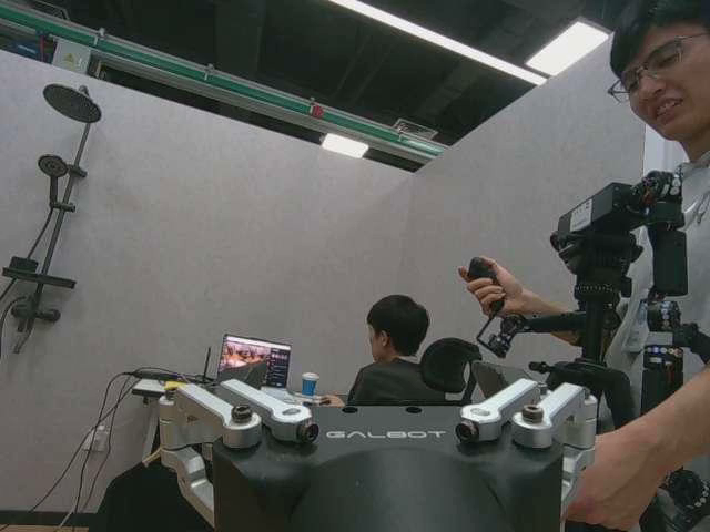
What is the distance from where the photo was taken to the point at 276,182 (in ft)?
8.267

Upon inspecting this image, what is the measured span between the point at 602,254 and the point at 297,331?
6.404 ft

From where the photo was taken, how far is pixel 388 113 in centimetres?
547.9

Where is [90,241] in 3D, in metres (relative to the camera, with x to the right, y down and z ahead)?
(-1.321, -0.141, 2.194)

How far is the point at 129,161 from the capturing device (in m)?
2.292

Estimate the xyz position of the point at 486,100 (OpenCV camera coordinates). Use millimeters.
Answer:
(1603, -1981, 5067)

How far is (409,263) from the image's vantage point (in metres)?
2.557

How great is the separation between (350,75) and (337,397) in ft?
13.404

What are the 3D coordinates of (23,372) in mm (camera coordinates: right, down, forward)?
(-1552, 498, 2048)

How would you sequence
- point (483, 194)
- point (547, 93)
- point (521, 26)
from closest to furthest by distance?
1. point (547, 93)
2. point (483, 194)
3. point (521, 26)

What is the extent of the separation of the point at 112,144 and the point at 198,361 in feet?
4.051

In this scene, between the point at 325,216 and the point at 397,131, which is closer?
the point at 325,216

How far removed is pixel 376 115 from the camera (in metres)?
5.428

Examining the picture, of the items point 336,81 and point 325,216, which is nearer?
point 325,216

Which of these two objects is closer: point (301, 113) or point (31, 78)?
point (31, 78)

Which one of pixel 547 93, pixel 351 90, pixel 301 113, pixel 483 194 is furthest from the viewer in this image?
pixel 351 90

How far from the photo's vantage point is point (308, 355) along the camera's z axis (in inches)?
97.24

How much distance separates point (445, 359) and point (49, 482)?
200.9 centimetres

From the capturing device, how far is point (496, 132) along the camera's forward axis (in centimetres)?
195.6

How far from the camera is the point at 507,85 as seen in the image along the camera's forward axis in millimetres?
4685

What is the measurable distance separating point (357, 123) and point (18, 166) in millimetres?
3097

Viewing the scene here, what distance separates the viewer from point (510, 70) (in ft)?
12.658

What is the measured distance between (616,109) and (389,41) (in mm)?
3325
